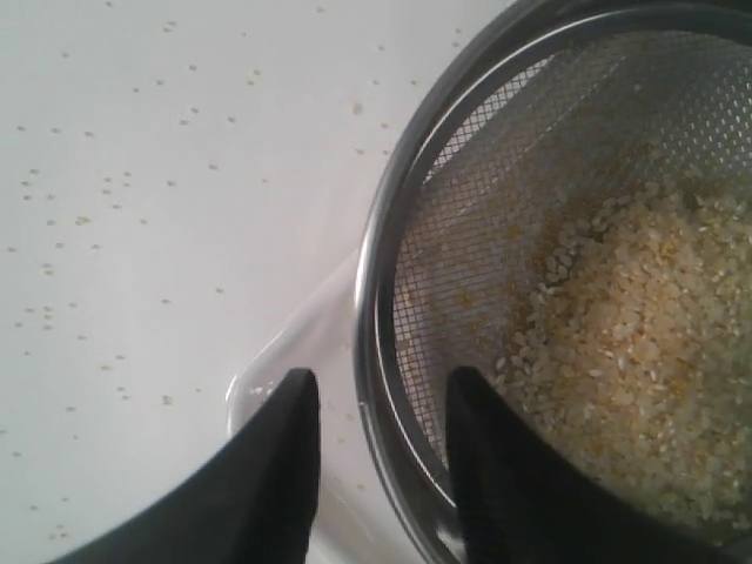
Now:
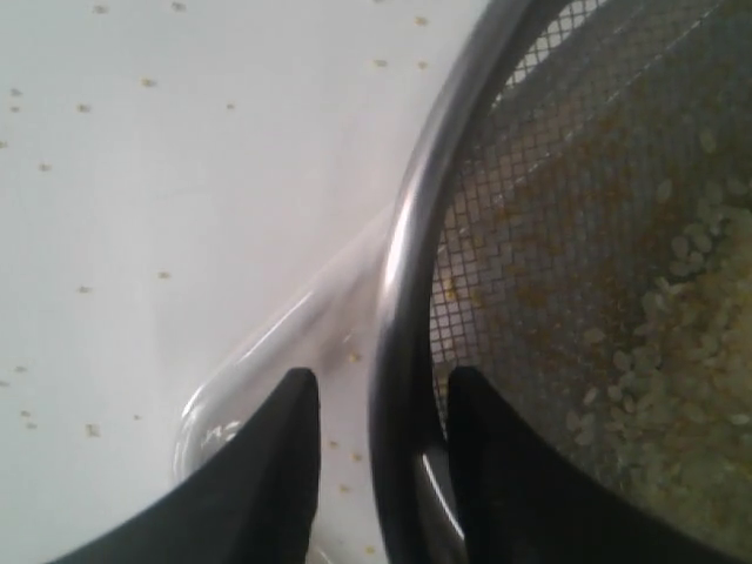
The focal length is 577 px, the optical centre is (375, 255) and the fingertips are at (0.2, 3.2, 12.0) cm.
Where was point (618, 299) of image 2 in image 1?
[519, 298]
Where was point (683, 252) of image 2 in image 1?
[553, 266]
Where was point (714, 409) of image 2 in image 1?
[580, 368]
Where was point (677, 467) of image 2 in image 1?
[562, 411]
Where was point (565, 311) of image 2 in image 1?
[485, 309]
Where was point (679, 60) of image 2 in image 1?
[547, 146]
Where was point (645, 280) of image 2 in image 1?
[533, 285]
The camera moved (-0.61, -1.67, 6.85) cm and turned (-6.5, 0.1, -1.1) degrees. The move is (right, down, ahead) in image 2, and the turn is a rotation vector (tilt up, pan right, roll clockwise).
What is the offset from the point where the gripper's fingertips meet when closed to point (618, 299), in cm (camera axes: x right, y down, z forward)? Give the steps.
In image 1: (519, 298)
Lens distortion: small
Without the rotation = (519, 298) rotated by (6.5, -0.1, 1.1) degrees = (517, 235)
Shift in x = 517 - 618 = -101 px
Pixels from centre = 517 - 375 = 142 px
Depth = (focal length × move right - pixels from centre × move ahead) / shift = (577 × (-0.61) - 142 × 6.85) / (-101) = (-351.97 - 972.7) / (-101) = -1324.67 / (-101) = 13.1 cm
Right of the camera = (x - centre x) × depth / focal length = (618 - 375) × 13.1 / 577 = 5.5 cm
Down from the camera = (y - centre y) × depth / focal length = (299 - 255) × 13.1 / 577 = 1.0 cm
From the fingertips = (right, down, depth) - fingertips = (5.5, 1.0, 13.1) - (0.2, 3.2, 12.0) = (5.3, -2.2, 1.1) cm
Between the fingers? no
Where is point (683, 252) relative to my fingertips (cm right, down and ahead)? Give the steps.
In image 1: (553, 266)
Lens distortion: small
Without the rotation = (553, 266) rotated by (6.5, -0.1, 1.1) degrees = (553, 204)
Shift in x = 553 - 683 = -130 px
Pixels from centre = 553 - 375 = 178 px
Depth = (focal length × move right - pixels from centre × move ahead) / shift = (577 × (-0.61) - 178 × 6.85) / (-130) = (-351.97 - 1219.3) / (-130) = -1571.27 / (-130) = 12.1 cm
Right of the camera = (x - centre x) × depth / focal length = (683 - 375) × 12.1 / 577 = 6.5 cm
Down from the camera = (y - centre y) × depth / focal length = (252 - 255) × 12.1 / 577 = -0.1 cm
From the fingertips = (right, down, depth) - fingertips = (6.5, -0.1, 12.1) - (0.2, 3.2, 12.0) = (6.3, -3.3, 0.1) cm
Between the fingers? no
